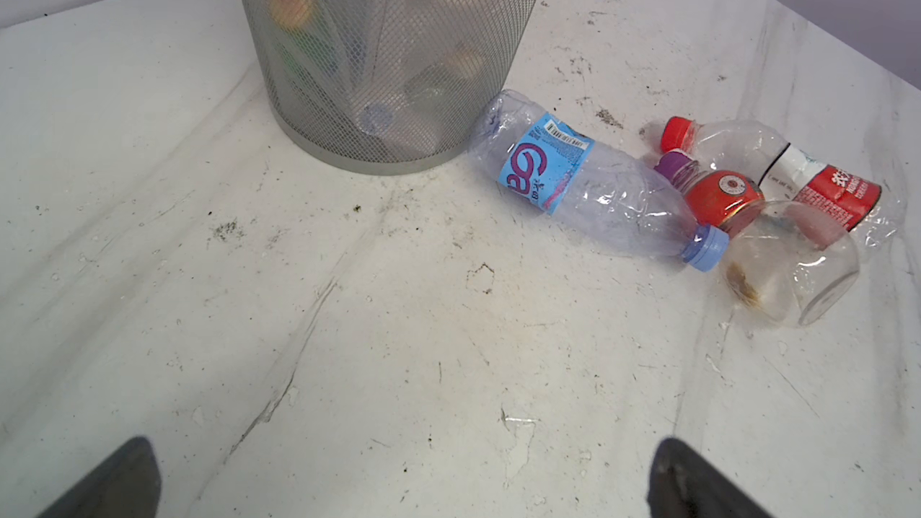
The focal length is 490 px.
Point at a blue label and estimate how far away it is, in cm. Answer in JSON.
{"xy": [544, 164], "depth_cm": 36.0}
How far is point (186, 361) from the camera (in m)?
0.313
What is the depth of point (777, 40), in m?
0.566
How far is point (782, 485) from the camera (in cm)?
29.9
